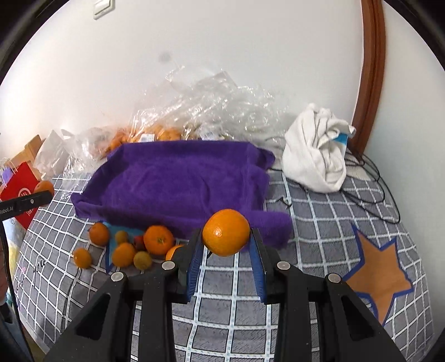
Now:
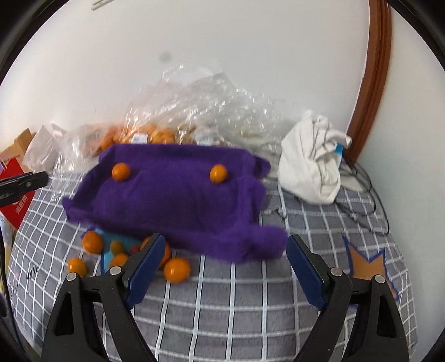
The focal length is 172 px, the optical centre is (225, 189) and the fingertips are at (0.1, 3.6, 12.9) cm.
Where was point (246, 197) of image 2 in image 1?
[250, 185]
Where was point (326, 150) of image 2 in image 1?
[329, 138]
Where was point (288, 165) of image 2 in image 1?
[292, 154]
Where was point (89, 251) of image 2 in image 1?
[95, 242]
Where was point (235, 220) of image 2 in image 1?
[239, 209]
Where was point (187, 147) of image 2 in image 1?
[192, 143]
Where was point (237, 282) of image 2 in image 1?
[240, 270]
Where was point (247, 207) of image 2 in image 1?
[251, 196]
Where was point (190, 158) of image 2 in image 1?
[195, 153]
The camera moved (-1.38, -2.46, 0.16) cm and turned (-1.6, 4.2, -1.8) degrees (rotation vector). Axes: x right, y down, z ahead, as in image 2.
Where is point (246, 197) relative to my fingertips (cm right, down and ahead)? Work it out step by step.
Match in image 1: (250, 185)
Lens distortion: small
Without the rotation = (250, 185) rotated by (1.6, -4.2, 1.8) degrees = (237, 181)
Parallax in y = 181 - 197 = -16 px
Pixels from centre = 181 - 189 = -8 px
Depth = (focal length * move down - pixels from centre * move ahead) / parallax = (172 * (-2.46) - (-8) * 0.16) / (-16) = (-423.12 - (-1.28)) / (-16) = -421.84 / (-16) = 26.4 cm
Right of the camera = (x - centre x) * depth / focal length = (246 - 225) * 26.4 / 172 = 3.2 cm
Down from the camera = (y - centre y) * depth / focal length = (197 - 189) * 26.4 / 172 = 1.2 cm
From the fingertips = (right, down, depth) - fingertips = (3.2, 1.2, 26.4) - (0.1, 3.6, 12.9) = (3.1, -2.4, 13.5) cm
Between the fingers? no
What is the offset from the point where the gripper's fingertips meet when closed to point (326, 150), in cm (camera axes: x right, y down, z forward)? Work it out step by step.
Match in image 1: (329, 138)
Lens distortion: too large to triangulate
Estimated depth ~ 28.1 cm
Right of the camera ~ 19.2 cm
Down from the camera ~ -7.4 cm
From the fingertips = (right, down, depth) - fingertips = (19.2, -7.4, 28.1) - (0.1, 3.6, 12.9) = (19.1, -11.0, 15.2) cm
Between the fingers? no
